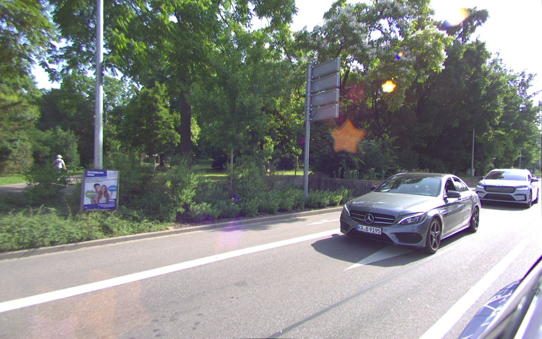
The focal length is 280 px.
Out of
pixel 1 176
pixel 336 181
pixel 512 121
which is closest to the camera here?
pixel 336 181

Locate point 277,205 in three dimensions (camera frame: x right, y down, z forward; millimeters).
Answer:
(309, 1169, 8606)

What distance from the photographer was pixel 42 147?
21775mm

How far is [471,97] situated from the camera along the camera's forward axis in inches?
752

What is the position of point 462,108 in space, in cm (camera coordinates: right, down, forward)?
(1414, -403, 2028)

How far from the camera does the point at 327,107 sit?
35.8 ft

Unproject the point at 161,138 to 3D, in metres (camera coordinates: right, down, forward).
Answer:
(-11.12, -2.84, 29.52)

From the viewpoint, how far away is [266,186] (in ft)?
32.1

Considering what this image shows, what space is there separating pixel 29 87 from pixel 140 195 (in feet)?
109

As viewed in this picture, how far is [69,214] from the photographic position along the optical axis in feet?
20.1

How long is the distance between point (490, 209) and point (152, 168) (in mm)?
12298

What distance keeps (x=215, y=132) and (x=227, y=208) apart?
15.0 ft

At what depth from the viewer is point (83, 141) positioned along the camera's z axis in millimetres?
33317

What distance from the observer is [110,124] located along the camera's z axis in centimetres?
5401

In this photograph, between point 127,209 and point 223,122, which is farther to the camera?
point 223,122

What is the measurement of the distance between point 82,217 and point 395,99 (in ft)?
52.4

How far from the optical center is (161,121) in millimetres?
26346

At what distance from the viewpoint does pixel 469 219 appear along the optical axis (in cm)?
645

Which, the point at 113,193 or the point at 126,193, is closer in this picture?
the point at 113,193

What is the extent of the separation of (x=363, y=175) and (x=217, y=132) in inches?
328

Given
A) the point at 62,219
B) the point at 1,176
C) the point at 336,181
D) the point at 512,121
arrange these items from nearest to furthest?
the point at 62,219 → the point at 336,181 → the point at 1,176 → the point at 512,121

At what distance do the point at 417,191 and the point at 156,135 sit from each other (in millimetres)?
25078
